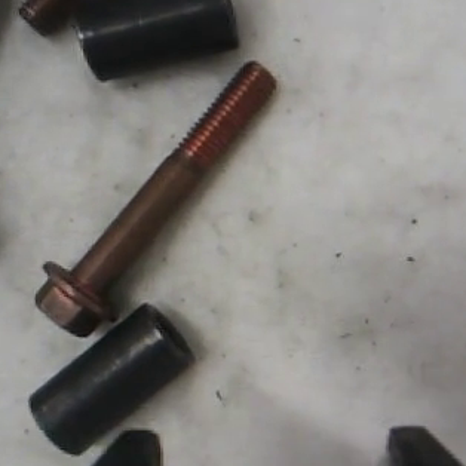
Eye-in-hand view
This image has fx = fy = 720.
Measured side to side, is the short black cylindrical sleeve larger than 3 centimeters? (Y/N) N
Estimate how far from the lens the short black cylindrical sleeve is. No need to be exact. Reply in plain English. The short black cylindrical sleeve has a depth from the camera of 16 centimeters.
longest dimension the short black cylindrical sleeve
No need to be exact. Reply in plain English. The overall length of the short black cylindrical sleeve works out to 4 centimeters.
